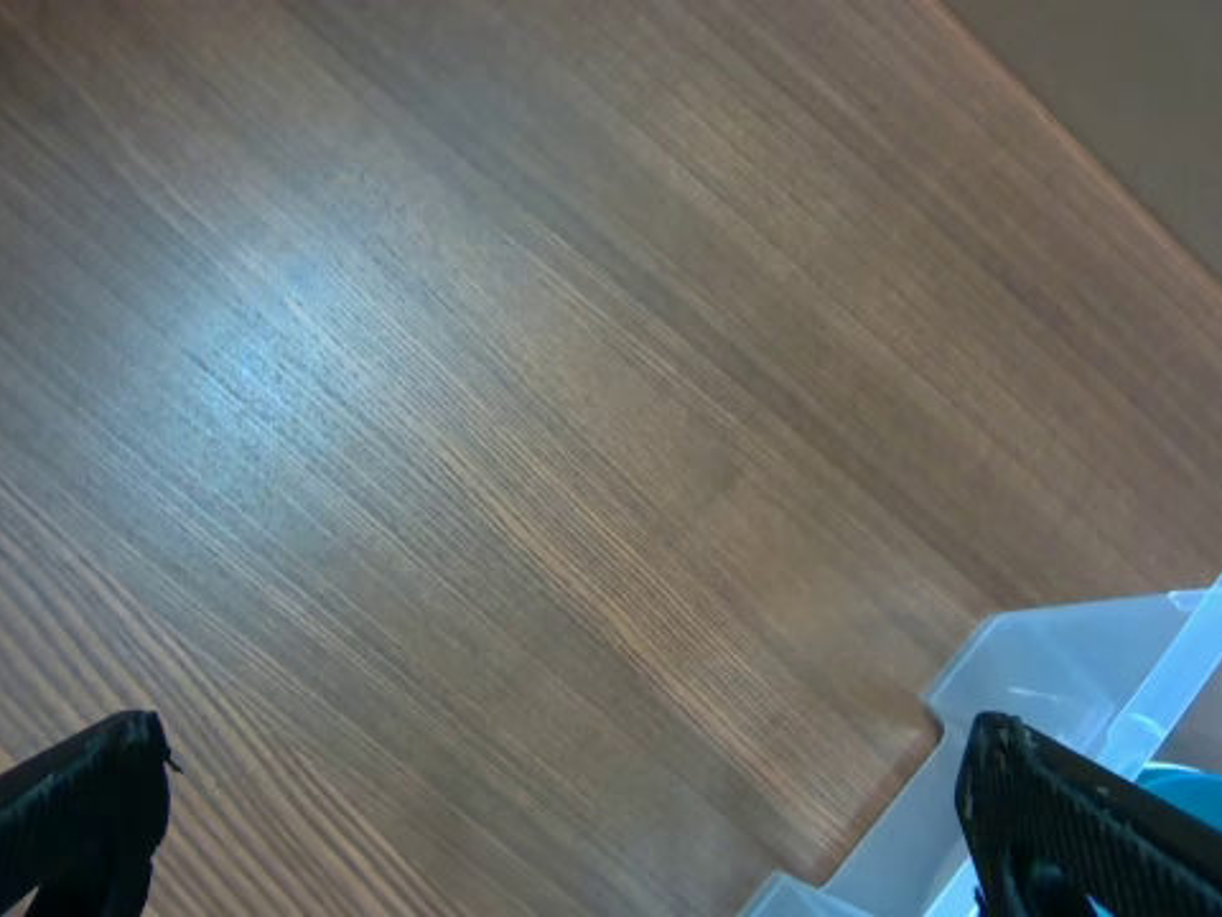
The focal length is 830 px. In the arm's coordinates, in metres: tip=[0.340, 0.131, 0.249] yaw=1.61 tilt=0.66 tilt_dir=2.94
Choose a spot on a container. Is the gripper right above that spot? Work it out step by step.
Container: at (1169, 648)
Spot straight below the gripper: (452, 650)
Error right in the image ≈ 0.222 m
Error up in the image ≈ 0.006 m
Image right, in the arm's axes = (cos(yaw), sin(yaw)) = (cos(1.61), sin(1.61)) = (-0.039, 0.999)
Image up, in the arm's axes = (-sin(yaw), cos(yaw)) = (-0.999, -0.039)
Move = error right × image right + error up × image up = 0.222 × (-0.039, 0.999) + 0.006 × (-0.999, -0.039) = (-0.015, 0.222) m
Goal = tip + move = (0.340, 0.131) + (-0.015, 0.222) = (0.325, 0.353) m
Length of the move = √((-0.015)² + 0.222²) = 0.223 m
Lined up (within 0.02 m)? 0.223 ≥ 0.02, so no
